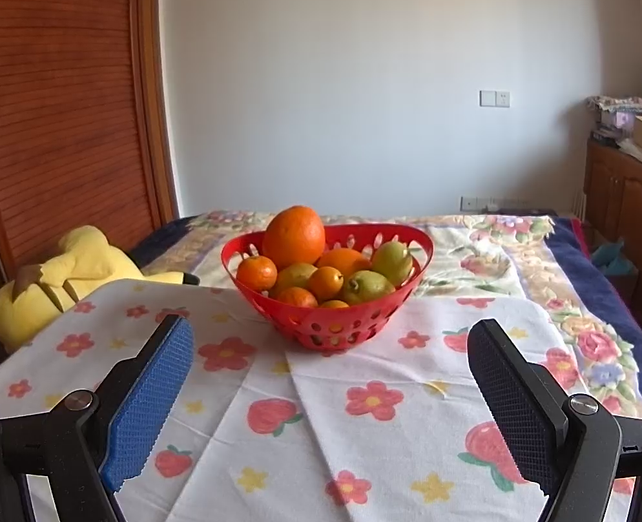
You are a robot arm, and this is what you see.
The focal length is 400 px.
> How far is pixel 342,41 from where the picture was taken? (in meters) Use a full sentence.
The estimated depth of pixel 342,41 from the camera is 1.861 meters.
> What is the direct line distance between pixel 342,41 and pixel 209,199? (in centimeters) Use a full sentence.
From pixel 342,41 to pixel 209,199 it is 126.5 centimeters.
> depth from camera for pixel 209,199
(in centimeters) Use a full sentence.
The depth of pixel 209,199 is 244.3 centimeters.
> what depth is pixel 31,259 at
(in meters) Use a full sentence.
From the lens, pixel 31,259 is about 0.828 meters away.
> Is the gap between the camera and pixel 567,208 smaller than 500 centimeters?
yes
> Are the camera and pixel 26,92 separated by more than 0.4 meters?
yes
